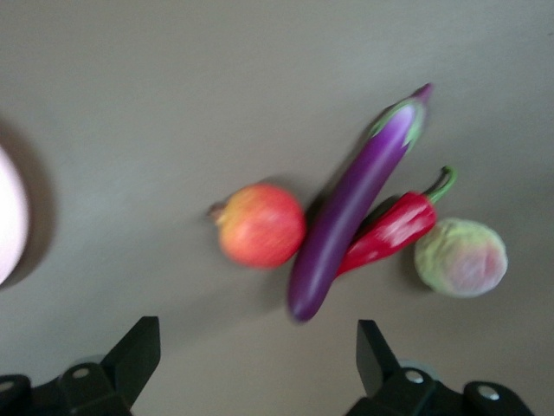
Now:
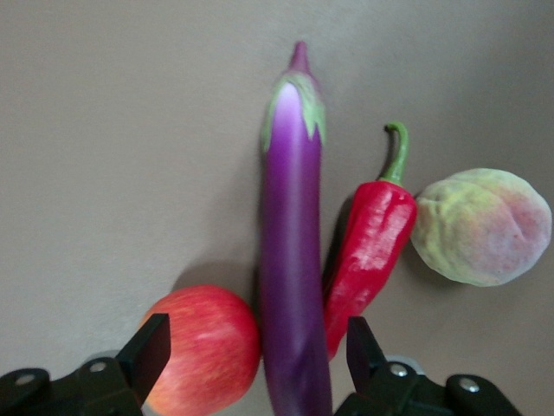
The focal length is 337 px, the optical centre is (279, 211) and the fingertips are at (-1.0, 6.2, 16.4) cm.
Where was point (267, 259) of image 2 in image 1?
[334, 200]
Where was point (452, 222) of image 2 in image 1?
[450, 243]
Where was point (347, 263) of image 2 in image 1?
[375, 232]
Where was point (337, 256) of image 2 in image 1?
[370, 225]
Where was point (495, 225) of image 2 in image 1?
[473, 258]
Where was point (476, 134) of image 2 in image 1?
[493, 205]
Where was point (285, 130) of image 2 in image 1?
[391, 132]
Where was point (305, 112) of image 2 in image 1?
[410, 130]
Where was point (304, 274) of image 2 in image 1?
[349, 222]
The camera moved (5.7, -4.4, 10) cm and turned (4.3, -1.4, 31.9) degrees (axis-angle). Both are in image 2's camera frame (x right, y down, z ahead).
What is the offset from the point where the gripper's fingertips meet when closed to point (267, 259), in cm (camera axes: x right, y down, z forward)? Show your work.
Same point in image 1: (334, 200)
Lens distortion: small
Corrected for the turn = (334, 200) rotated by (-4.3, 1.4, -31.9) degrees = (335, 194)
Parallax in x = 335 - 267 = 68 px
Pixels from centre = 335 - 279 = 56 px
Depth = (focal length * move right - pixels from centre * move ahead) / parallax = (337 * 5.7 - 56 * 10) / 68 = (1920.9 - 560) / 68 = 1360.9 / 68 = 20.0 cm
Right of the camera = (x - centre x) * depth / focal length = (267 - 279) * 20.0 / 337 = -0.7 cm
Down from the camera = (y - centre y) * depth / focal length = (259 - 211) * 20.0 / 337 = 2.8 cm
Offset = (right, down, depth) - fingertips = (-0.7, 2.8, 20.0) - (-1.0, 6.2, 16.4) = (0.3, -3.4, 3.6) cm
If I closed now, would that point be between the fingertips? no
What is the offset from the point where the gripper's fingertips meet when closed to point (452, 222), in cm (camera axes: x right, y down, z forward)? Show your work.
Same point in image 1: (450, 243)
Lens distortion: small
Corrected for the turn = (450, 243) rotated by (-4.3, 1.4, -31.9) degrees = (458, 169)
Parallax in y = 169 - 222 = -53 px
Pixels from centre = 169 - 211 = -42 px
Depth = (focal length * move down - pixels from centre * move ahead) / parallax = (337 * (-4.4) - (-42) * 10) / (-53) = (-1482.8 - (-420)) / (-53) = -1062.8 / (-53) = 20.1 cm
Right of the camera = (x - centre x) * depth / focal length = (452 - 279) * 20.1 / 337 = 10.3 cm
Down from the camera = (y - centre y) * depth / focal length = (222 - 211) * 20.1 / 337 = 0.7 cm
Offset = (right, down, depth) - fingertips = (10.3, 0.7, 20.1) - (-1.0, 6.2, 16.4) = (11.3, -5.5, 3.7) cm
If I closed now, would that point be between the fingertips? no
